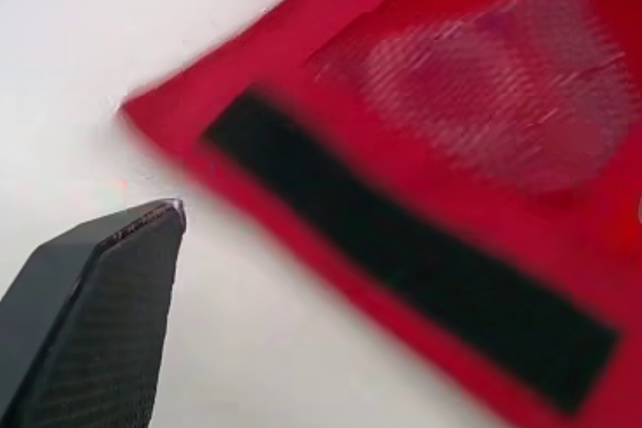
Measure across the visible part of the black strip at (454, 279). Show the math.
Real size ≈ 11.8 cm
Opposite edges: (219, 118), (598, 378)
Size in the image = √((598 − 219)² + (378 − 118)²) = 460 px
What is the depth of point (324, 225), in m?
0.17
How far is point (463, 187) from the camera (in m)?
0.18
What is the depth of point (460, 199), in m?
0.18
